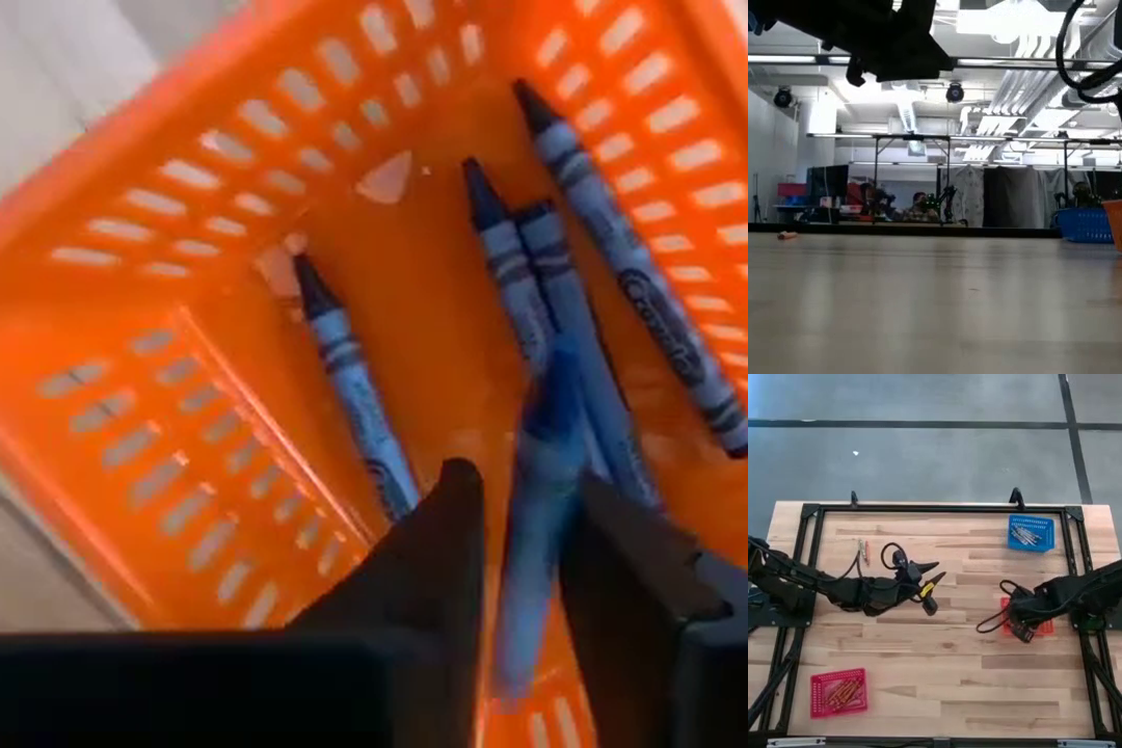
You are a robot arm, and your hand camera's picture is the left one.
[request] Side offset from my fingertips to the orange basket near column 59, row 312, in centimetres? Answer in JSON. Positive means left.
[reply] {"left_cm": 7.7}
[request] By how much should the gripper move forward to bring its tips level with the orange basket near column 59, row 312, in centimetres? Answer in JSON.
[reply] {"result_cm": 1.1}
